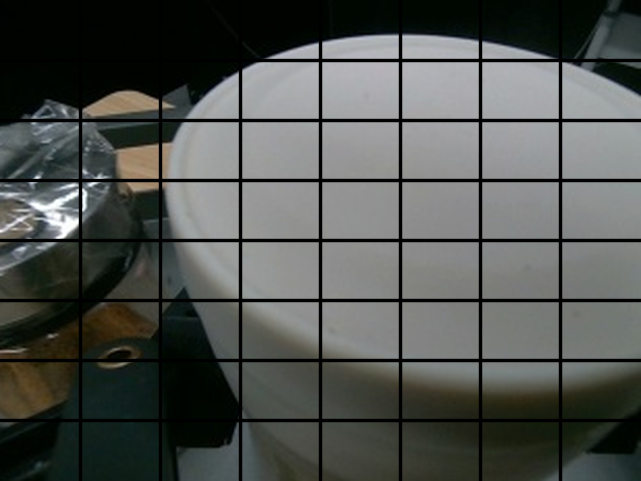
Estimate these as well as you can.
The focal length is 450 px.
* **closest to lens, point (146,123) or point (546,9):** point (146,123)
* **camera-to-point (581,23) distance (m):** 1.65
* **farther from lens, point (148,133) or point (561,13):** point (561,13)
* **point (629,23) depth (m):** 1.54
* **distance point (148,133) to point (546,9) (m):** 1.83
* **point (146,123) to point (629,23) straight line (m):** 1.91
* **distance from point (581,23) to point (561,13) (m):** 0.11
